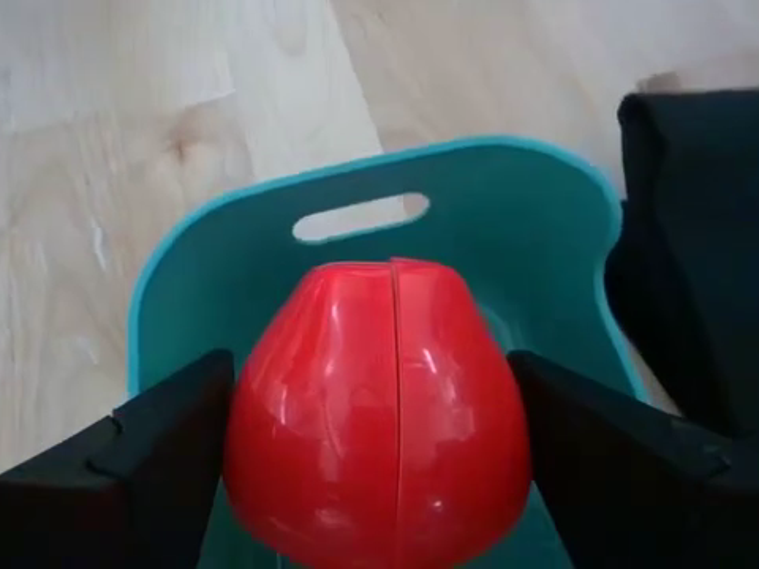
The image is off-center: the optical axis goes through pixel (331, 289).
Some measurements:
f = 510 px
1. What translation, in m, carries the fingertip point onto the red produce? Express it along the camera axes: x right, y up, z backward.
(-0.003, 0.000, 0.029)
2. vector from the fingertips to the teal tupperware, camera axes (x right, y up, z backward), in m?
(-0.035, 0.026, -0.010)
